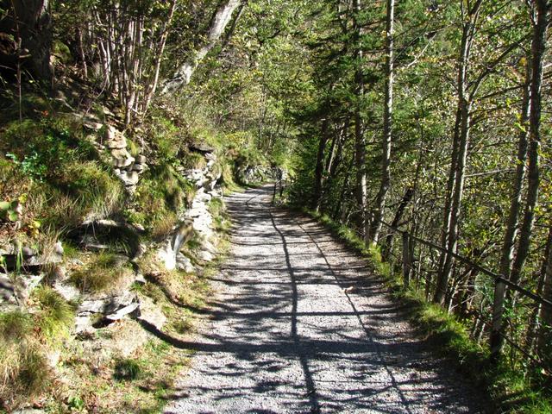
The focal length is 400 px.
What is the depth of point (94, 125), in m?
6.37
